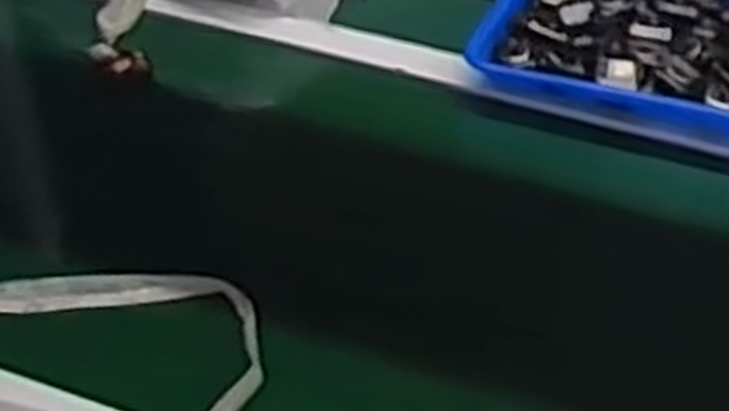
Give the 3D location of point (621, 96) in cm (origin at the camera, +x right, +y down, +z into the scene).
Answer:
(20.2, -8.5, 89.2)

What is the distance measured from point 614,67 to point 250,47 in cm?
35.2

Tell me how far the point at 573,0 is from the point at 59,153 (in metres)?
0.557

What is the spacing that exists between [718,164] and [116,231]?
2.074 feet

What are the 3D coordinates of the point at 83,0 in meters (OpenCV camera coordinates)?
(-0.270, -0.199, 1.146)

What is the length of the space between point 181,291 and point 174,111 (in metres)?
0.449

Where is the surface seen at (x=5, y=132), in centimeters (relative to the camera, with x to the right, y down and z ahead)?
(-35.8, -7.5, 120.7)

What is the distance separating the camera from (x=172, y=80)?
3.590 feet

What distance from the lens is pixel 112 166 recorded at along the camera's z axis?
1225 mm

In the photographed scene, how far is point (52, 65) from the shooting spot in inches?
46.93

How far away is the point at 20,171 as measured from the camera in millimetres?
1225

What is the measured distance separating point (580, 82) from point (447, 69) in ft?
0.371

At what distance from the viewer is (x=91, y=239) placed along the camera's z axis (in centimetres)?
122.8

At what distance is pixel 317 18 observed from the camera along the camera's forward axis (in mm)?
1045

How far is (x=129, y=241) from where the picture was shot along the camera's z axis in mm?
1225

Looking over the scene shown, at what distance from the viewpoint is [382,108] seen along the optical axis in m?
1.033

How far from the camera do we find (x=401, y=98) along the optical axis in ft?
3.321
